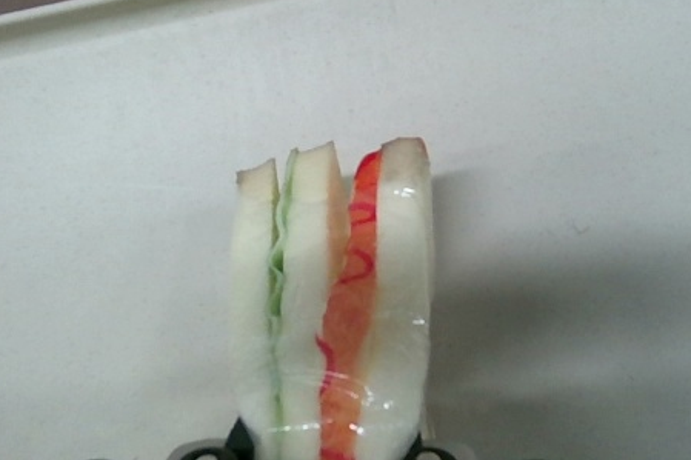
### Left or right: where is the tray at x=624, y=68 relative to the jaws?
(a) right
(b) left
a

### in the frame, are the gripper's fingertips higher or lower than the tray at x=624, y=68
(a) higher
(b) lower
b

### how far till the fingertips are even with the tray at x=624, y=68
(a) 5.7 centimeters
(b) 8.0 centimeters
a

